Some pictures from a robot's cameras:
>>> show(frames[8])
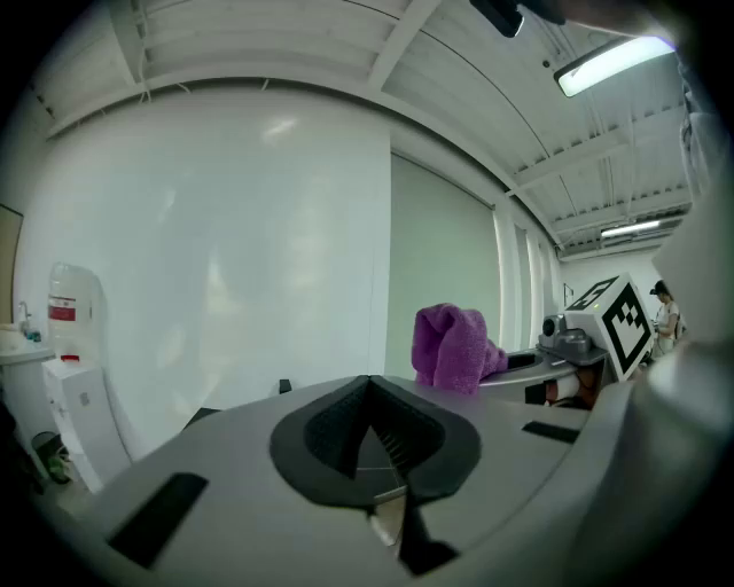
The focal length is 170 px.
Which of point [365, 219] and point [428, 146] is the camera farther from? Point [428, 146]
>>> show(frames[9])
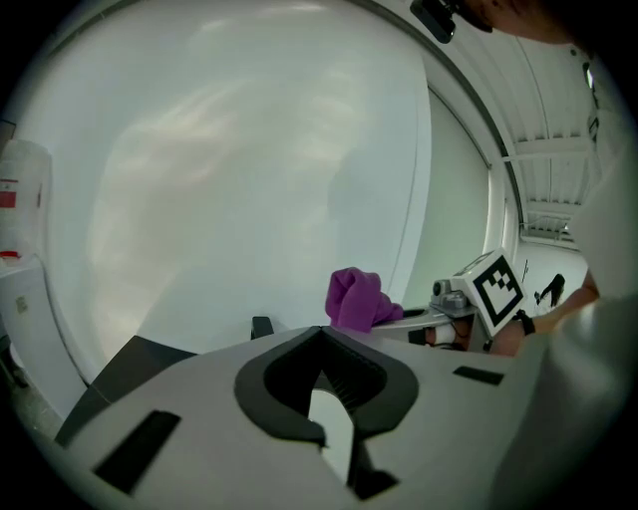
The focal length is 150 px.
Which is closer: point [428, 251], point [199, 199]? Point [199, 199]
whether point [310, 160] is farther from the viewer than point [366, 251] Nope
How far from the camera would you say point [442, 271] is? 67.6 cm
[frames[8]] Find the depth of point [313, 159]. 81.3 cm
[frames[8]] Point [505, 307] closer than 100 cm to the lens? Nope
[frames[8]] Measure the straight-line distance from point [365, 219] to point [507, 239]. 199.7 cm
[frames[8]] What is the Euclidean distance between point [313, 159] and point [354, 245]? 56.8 cm
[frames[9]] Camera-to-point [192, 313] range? 30.3 cm
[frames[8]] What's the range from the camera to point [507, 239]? 178.0 cm
